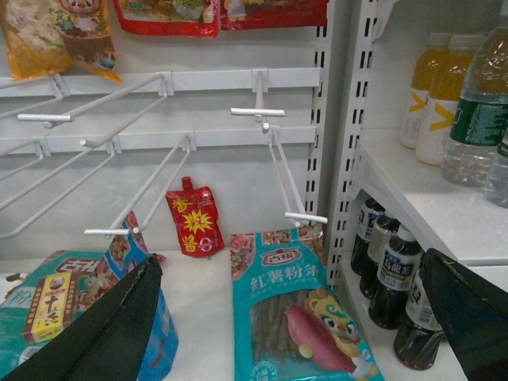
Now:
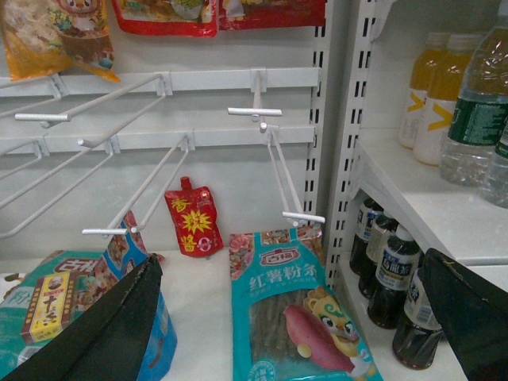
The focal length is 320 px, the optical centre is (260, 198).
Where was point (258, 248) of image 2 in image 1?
[259, 249]
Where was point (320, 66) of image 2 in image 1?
[321, 66]
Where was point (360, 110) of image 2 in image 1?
[362, 110]
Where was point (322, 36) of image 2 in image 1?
[324, 36]
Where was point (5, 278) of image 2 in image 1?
[7, 278]
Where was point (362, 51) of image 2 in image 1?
[363, 51]
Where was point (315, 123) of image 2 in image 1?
[316, 123]
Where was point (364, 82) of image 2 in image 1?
[366, 83]
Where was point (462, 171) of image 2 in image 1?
[464, 171]
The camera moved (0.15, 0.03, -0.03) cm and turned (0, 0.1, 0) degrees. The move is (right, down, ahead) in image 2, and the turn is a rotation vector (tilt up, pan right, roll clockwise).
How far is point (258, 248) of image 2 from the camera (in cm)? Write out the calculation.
Match in image 1: (259, 249)
Lens distortion: small
With the camera's turn undone = (259, 249) rotated by (0, -0.1, 0) degrees = (258, 249)
Shift in y = 249 - 248 = 1 px, too small to triangulate
Estimated depth ≈ 65.7 cm
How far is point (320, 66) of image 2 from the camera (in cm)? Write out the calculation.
Match in image 1: (321, 66)
Lens distortion: small
With the camera's turn undone = (321, 66) rotated by (0, -0.1, 0) degrees = (320, 66)
Shift in x = 320 - 320 = 0 px, too small to triangulate
Estimated depth ≈ 54.5 cm
